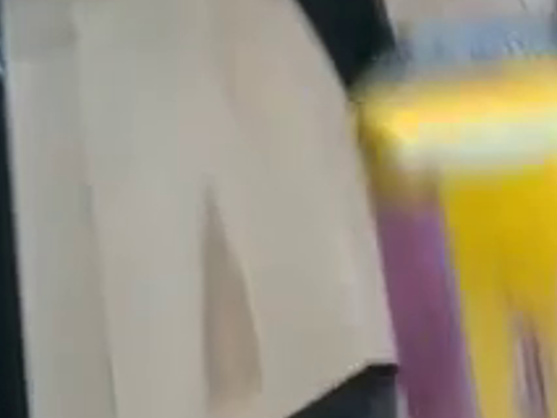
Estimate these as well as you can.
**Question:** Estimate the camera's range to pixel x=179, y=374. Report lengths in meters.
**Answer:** roughly 0.444 m

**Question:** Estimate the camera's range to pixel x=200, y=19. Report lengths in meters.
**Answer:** roughly 0.514 m

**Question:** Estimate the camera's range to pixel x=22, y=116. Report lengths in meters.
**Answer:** roughly 0.553 m

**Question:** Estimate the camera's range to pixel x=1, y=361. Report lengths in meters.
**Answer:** roughly 0.497 m

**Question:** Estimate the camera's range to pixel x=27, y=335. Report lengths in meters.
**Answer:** roughly 0.497 m

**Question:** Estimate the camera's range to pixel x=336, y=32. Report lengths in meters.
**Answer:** roughly 0.175 m

